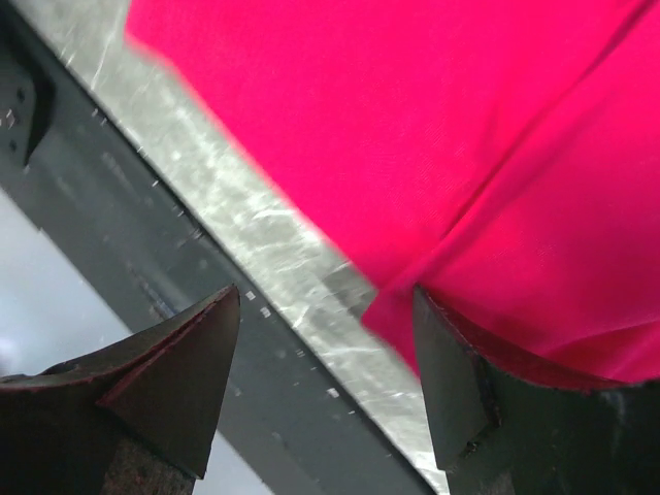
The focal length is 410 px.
please estimate depth for point (518,443) about 6.0 cm
How far into the scene is point (123,92), counting from the camera? about 18.9 cm
Distance from camera to point (521,145): does it exceed 5 cm? (yes/no) yes
